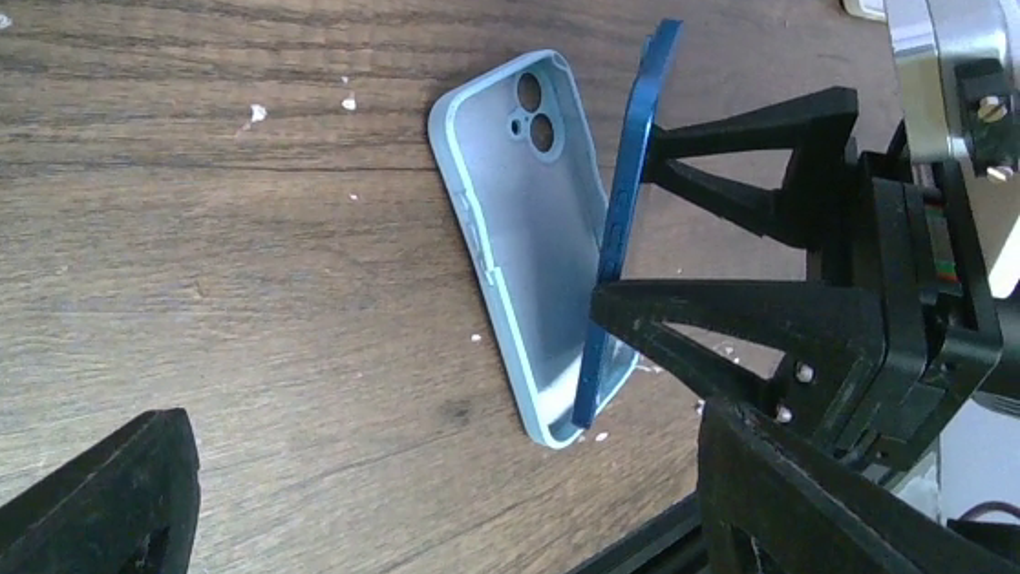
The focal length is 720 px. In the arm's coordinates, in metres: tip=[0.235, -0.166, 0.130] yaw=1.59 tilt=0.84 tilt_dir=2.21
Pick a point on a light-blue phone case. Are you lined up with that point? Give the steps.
Light-blue phone case: pixel (521, 222)
Where the gripper would land if lowered straight down: (130, 328)
Gap right in the image ≈ 0.149 m
Gap up in the image ≈ 0.024 m
Image right, in the arm's axes = (cos(yaw), sin(yaw)) = (cos(1.59), sin(1.59)) = (-0.019, 1.000)
Image up, in the arm's axes = (-sin(yaw), cos(yaw)) = (-1.000, -0.019)
Move = gap right × image right + gap up × image up = 0.149 × (-0.019, 1.000) + 0.024 × (-1.000, -0.019) = (-0.027, 0.149) m
New position = tip + move = (0.235, -0.166) + (-0.027, 0.149) = (0.208, -0.017) m
Distance to move = √((-0.027)² + 0.149²) = 0.151 m
Lined up (within 0.02 m)? 0.151 ≥ 0.02, so no
